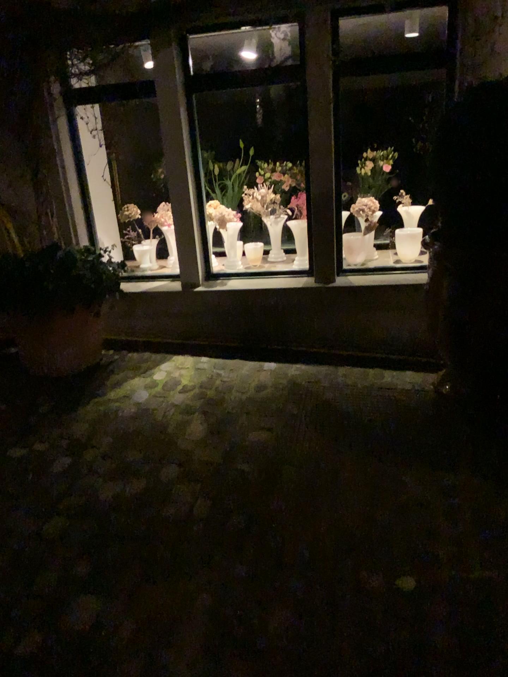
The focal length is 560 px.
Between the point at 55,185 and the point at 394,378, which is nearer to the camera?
the point at 394,378

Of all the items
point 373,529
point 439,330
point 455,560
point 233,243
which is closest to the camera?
point 455,560

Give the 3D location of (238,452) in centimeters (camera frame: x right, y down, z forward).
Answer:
(-6, 51, 238)

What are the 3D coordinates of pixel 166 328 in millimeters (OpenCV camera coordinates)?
(-533, -19, 3480)

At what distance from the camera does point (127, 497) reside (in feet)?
6.91

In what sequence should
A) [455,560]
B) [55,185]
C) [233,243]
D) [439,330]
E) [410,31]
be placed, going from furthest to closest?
[233,243], [55,185], [410,31], [439,330], [455,560]

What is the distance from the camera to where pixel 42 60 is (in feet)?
9.39

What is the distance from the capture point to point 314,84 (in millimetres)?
3018

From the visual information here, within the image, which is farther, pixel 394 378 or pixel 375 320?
pixel 375 320

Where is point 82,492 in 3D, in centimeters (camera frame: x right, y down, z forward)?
(-65, 61, 214)

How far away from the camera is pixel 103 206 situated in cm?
389

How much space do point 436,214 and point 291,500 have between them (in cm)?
141

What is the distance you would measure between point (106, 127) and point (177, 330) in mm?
1225

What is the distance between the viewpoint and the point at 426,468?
2258mm

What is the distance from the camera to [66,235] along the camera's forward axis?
3.40 m

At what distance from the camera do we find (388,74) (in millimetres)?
2992

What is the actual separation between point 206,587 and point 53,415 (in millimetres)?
1360

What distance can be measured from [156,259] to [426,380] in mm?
1952

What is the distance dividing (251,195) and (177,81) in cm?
99

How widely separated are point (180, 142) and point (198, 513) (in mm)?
2073

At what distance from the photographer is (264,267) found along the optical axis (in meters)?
3.49

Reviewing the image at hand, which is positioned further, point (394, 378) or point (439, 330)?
point (394, 378)

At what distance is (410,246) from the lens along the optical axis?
11.4ft
